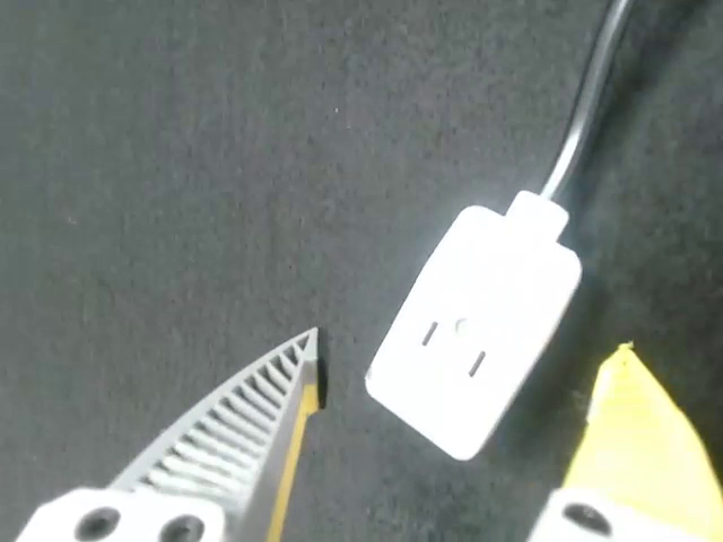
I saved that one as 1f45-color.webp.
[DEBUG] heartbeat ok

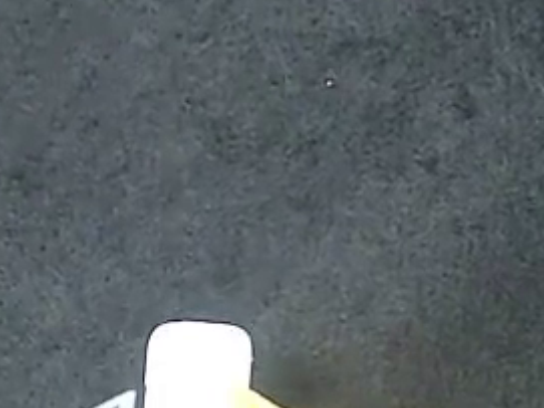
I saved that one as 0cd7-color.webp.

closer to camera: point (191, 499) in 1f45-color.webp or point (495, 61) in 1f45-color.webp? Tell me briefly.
Point (191, 499) in 1f45-color.webp is closer.
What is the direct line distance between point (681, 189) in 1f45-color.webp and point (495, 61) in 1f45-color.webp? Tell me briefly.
Looks like 57 mm.
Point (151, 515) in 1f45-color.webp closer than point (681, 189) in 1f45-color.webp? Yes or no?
Yes
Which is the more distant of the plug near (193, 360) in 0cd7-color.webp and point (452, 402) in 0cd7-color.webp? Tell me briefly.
Point (452, 402) in 0cd7-color.webp.
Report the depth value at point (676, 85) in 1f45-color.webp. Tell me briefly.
Looks like 121 mm.
